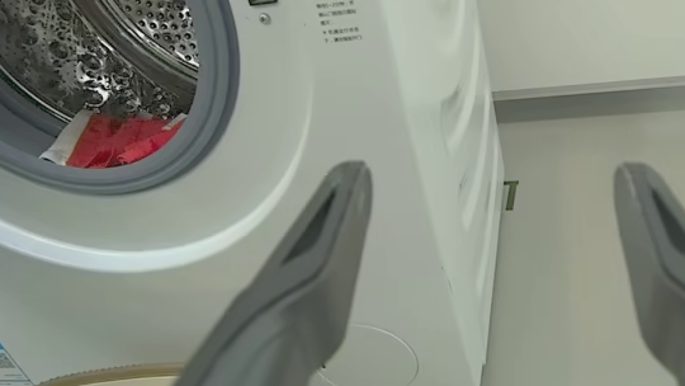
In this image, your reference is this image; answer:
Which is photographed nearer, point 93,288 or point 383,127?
point 383,127

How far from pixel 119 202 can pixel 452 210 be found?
0.307 meters

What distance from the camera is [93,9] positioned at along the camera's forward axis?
770 mm

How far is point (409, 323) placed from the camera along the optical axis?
0.607 meters

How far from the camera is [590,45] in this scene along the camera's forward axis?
0.999m

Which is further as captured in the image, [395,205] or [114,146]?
[114,146]

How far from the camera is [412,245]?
550 millimetres

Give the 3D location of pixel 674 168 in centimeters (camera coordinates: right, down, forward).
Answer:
(52.4, -3.9, 91.4)

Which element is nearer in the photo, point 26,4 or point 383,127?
point 383,127

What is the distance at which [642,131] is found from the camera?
103.2 centimetres

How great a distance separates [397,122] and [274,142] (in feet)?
0.370

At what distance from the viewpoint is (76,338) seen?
72.1cm

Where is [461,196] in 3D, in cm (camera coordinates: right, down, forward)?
(12.3, 0.3, 63.9)

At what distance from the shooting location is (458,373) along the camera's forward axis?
0.635 m

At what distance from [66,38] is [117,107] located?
10.4 centimetres

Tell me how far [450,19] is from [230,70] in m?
0.277

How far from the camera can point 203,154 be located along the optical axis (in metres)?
0.566

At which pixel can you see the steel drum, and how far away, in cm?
(76, 12), 76.4 cm
